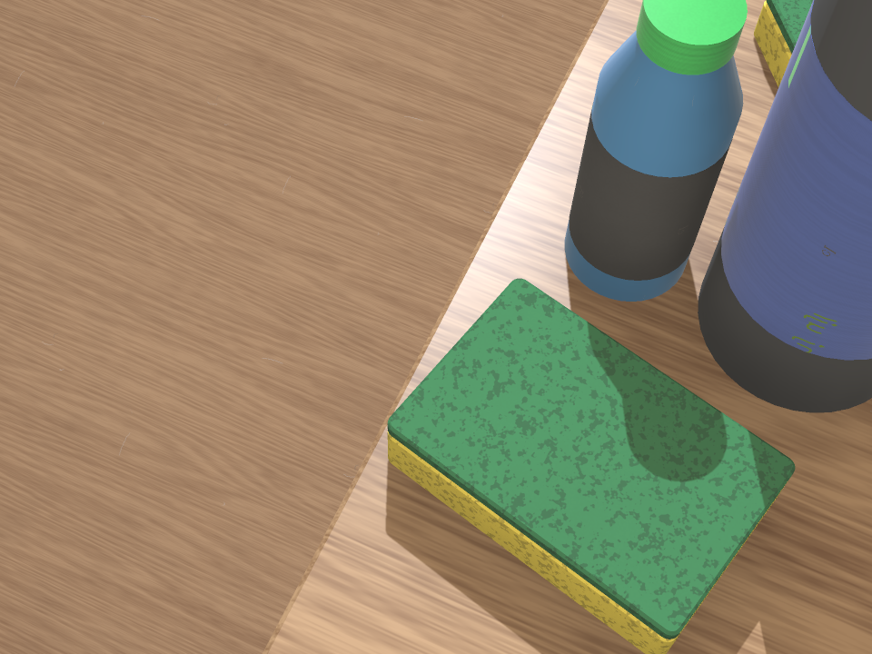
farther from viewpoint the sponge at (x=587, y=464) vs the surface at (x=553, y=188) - The surface at (x=553, y=188)
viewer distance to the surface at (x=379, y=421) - 57.9 inches
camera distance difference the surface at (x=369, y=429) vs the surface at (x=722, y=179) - 37.5 inches
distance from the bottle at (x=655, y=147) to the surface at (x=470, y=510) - 5.1 inches
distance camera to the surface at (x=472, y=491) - 16.5 inches
